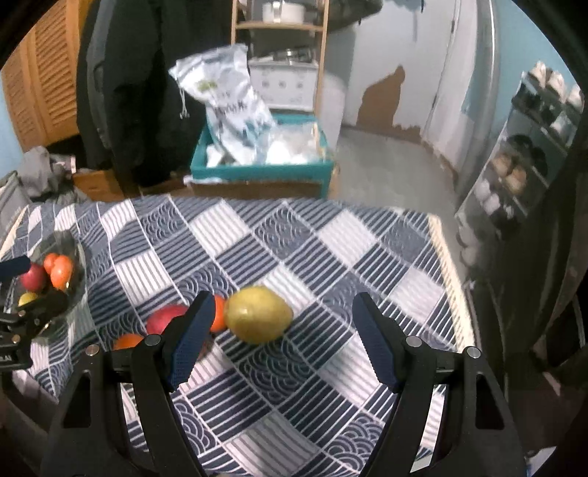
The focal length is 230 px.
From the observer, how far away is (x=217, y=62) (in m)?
0.444

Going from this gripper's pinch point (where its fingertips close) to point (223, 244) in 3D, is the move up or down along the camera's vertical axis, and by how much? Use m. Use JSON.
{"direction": "up", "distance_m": 0.025}

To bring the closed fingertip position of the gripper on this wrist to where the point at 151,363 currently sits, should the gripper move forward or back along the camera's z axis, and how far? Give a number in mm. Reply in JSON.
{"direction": "back", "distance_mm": 69}

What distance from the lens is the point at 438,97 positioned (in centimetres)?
114.9

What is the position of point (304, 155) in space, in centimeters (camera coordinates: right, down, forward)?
(5.1, -20.5, 54.2)

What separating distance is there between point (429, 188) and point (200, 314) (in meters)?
1.405

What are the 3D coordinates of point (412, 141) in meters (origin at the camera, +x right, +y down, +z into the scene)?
(1.030, -0.773, 1.500)

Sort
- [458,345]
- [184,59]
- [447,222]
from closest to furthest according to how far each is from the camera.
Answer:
[458,345], [184,59], [447,222]

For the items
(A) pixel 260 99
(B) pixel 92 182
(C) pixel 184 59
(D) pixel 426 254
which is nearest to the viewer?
(D) pixel 426 254

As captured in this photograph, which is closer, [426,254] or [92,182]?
[426,254]

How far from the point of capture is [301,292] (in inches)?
12.22

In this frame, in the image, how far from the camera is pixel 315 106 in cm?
66.7

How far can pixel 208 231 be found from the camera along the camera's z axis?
35.5cm

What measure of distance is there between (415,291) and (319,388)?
0.197 m

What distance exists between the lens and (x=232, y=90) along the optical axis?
1.698 feet

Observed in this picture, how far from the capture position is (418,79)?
1099mm

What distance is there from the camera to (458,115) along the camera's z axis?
1.054 meters

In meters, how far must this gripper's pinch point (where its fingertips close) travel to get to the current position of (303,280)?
0.196

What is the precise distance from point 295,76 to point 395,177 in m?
0.848

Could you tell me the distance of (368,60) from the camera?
1074 millimetres

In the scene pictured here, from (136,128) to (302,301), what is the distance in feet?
2.107

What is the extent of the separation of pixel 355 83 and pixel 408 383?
1665 millimetres

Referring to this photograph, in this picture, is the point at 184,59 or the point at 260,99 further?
the point at 260,99

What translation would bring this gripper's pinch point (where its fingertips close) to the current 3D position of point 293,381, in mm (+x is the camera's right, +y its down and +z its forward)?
(9, 130, 96)

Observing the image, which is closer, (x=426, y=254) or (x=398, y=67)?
(x=426, y=254)

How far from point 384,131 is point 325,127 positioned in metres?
0.755

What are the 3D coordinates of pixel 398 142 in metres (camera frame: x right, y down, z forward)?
(0.862, -0.721, 1.455)
